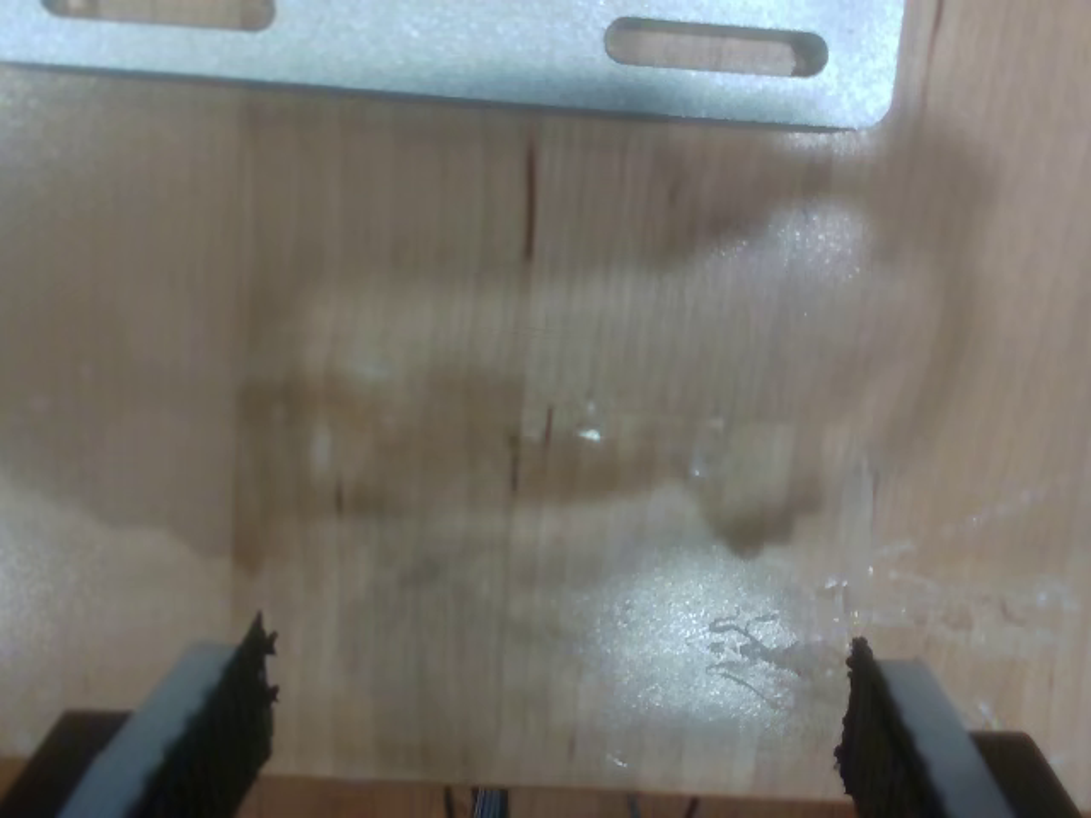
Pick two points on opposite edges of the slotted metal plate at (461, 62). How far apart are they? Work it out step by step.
Real size ~ 12.3 cm
Edge pixels: (21, 63), (895, 63)
Apparent size = 895 - 21 = 874 px
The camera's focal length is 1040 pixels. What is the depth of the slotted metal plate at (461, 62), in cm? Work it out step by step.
Distance from the camera = focal length * real size / apparent size = 1040 * 12.3 / 874 = 14.6 cm
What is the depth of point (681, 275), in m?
0.161
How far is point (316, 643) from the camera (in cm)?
17.2
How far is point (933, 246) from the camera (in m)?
0.162
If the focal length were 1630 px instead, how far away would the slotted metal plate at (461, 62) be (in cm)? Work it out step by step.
Distance from the camera = focal length * real size / apparent size = 1630 * 12.3 / 874 = 22.9 cm
